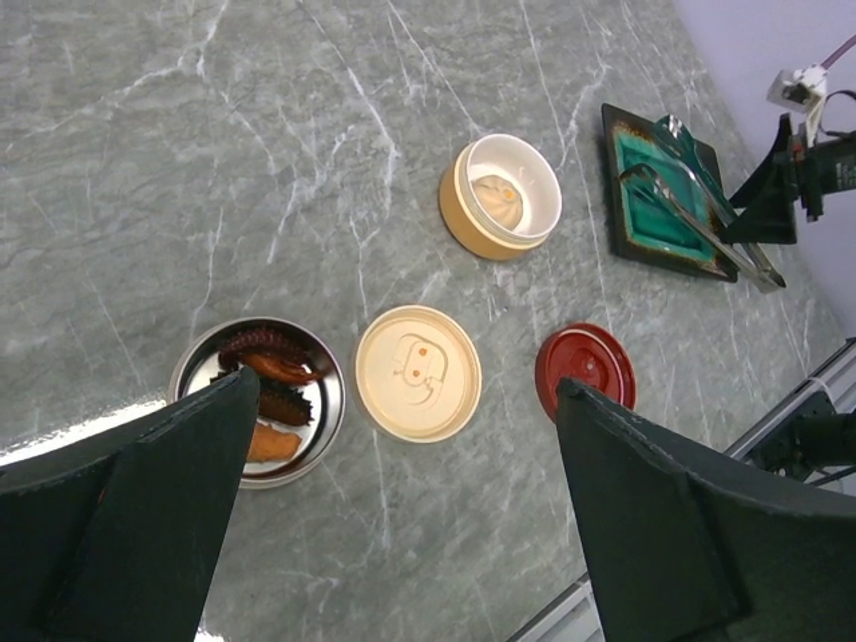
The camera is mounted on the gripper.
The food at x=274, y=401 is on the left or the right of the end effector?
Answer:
left
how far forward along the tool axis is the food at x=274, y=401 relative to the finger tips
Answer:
107 millimetres
